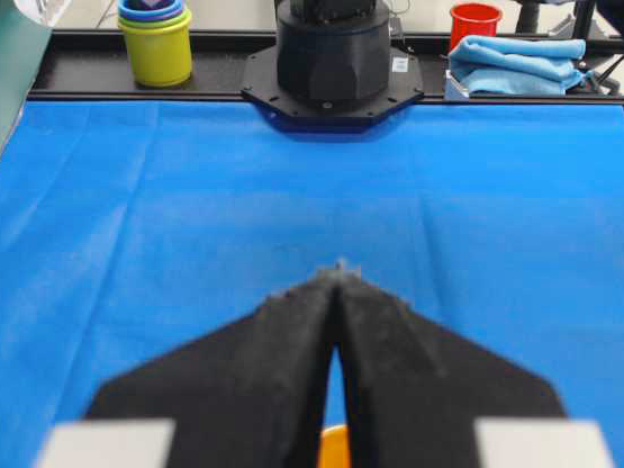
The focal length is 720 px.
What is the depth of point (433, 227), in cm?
65.9
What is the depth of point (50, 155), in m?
0.749
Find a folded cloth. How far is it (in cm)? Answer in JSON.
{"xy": [518, 62], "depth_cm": 88.2}
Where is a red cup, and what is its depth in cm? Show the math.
Location: (475, 21)
Opposite edges: (451, 26), (497, 26)
Apparent size = 497 - 451 = 46 px
Real size: about 6.1 cm
Distance from the camera = focal length * real size / apparent size = 720 * 6.1 / 46 = 95.5 cm
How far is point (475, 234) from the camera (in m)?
0.652
